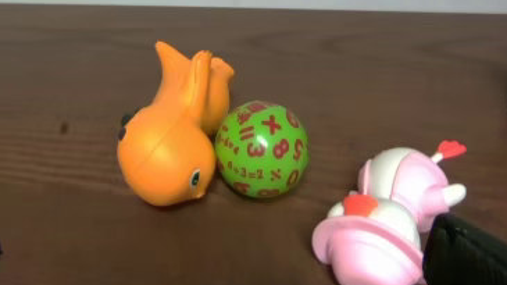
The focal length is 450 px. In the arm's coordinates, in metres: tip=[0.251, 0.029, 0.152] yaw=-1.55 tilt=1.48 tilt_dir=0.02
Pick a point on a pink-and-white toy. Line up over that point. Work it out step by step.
Pink-and-white toy: pixel (364, 239)
Going straight down, the gripper lands: below the picture
Offset right in the picture ≈ 0.086 m
Offset up in the picture ≈ 0.099 m
Picture right, in the arm's axes = (cos(yaw), sin(yaw)) = (cos(-1.55), sin(-1.55)) = (0.021, -1.000)
Picture up, in the arm's axes = (-sin(yaw), cos(yaw)) = (1.000, 0.021)
Move = offset right × picture right + offset up × picture up = 0.086 × (0.021, -1.000) + 0.099 × (1.000, 0.021) = (0.101, -0.084) m
Goal = tip + move = (0.251, 0.029) + (0.101, -0.084) = (0.352, -0.055) m
Length of the move = √(0.101² + (-0.084)²) = 0.131 m
Lined up before moving (within 0.02 m)? 0.131 ≥ 0.02, so no
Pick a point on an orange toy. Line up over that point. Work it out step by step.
Orange toy: pixel (164, 149)
Going straight down, the gripper lands: below the picture
Offset right in the picture ≈ -0.027 m
Offset up in the picture ≈ 0.164 m
Picture right, in the arm's axes = (cos(yaw), sin(yaw)) = (cos(-1.55), sin(-1.55)) = (0.021, -1.000)
Picture up, in the arm's axes = (-sin(yaw), cos(yaw)) = (1.000, 0.021)
Move = offset right × picture right + offset up × picture up = -0.027 × (0.021, -1.000) + 0.164 × (1.000, 0.021) = (0.163, 0.030) m
Goal = tip + move = (0.251, 0.029) + (0.163, 0.030) = (0.414, 0.059) m
Length of the move = √(0.163² + 0.030²) = 0.166 m
Lined up before moving (within 0.02 m)? 0.166 ≥ 0.02, so no
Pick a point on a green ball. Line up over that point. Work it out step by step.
Green ball: pixel (260, 138)
Going straight down, the gripper lands: below the picture
Offset right in the picture ≈ 0.036 m
Offset up in the picture ≈ 0.168 m
Picture right, in the arm's axes = (cos(yaw), sin(yaw)) = (cos(-1.55), sin(-1.55)) = (0.021, -1.000)
Picture up, in the arm's axes = (-sin(yaw), cos(yaw)) = (1.000, 0.021)
Move = offset right × picture right + offset up × picture up = 0.036 × (0.021, -1.000) + 0.168 × (1.000, 0.021) = (0.169, -0.032) m
Goal = tip + move = (0.251, 0.029) + (0.169, -0.032) = (0.420, -0.003) m
Length of the move = √(0.169² + (-0.032)²) = 0.172 m
Lined up before moving (within 0.02 m)? 0.172 ≥ 0.02, so no
